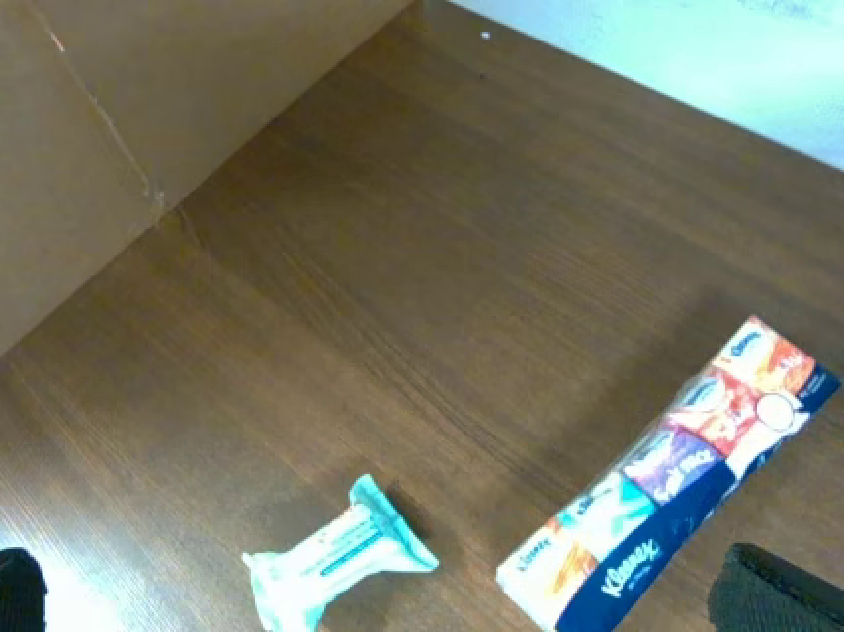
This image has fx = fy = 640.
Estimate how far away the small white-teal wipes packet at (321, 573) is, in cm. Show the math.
Physical span ≈ 11.6 cm
Opposite edges: (260, 619), (400, 516)
Span in pixels = sqrt((400 - 260)^2 + (619 - 516)^2) = 174 px
Depth = focal length * physical span / span in pixels = 640 * 11.6 / 174 = 42.7 cm
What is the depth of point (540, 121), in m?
0.66
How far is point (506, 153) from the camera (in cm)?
64.2
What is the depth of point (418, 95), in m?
0.69
